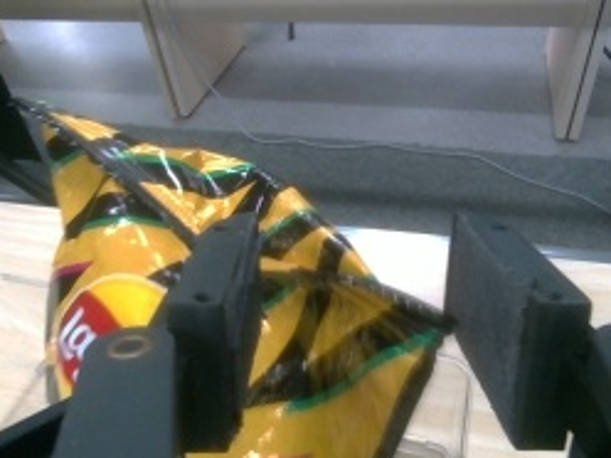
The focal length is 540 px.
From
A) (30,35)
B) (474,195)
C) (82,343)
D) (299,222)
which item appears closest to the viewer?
(299,222)

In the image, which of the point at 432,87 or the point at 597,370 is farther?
the point at 432,87

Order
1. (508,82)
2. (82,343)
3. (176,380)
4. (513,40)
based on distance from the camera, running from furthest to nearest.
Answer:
(513,40) > (508,82) > (82,343) > (176,380)

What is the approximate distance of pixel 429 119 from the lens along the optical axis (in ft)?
5.286

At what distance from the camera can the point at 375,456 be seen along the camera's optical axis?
0.305 ft

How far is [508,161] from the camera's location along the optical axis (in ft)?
4.734

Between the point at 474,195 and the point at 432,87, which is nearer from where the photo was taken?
the point at 474,195

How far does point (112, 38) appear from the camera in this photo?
7.364 feet

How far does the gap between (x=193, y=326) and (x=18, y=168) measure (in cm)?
145.9

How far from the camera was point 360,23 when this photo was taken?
138.9 cm

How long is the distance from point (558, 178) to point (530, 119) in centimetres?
27.0

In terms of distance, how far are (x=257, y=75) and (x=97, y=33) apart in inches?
34.67

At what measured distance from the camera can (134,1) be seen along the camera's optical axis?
1.477 meters

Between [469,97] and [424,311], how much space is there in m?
1.721

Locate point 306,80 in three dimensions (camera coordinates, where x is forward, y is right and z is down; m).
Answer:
(1.846, 0.005, -0.516)

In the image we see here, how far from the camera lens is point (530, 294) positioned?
7.1cm

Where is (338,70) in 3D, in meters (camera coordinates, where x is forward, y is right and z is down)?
(1.881, 0.118, -0.561)

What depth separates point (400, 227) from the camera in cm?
132.1

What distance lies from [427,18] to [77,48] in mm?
1550

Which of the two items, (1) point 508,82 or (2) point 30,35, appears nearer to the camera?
(1) point 508,82

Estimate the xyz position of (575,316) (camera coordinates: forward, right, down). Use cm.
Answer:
(7.0, 3.5, 1.1)

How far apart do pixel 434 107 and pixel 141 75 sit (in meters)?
1.081

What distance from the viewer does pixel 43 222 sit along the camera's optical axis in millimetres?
435
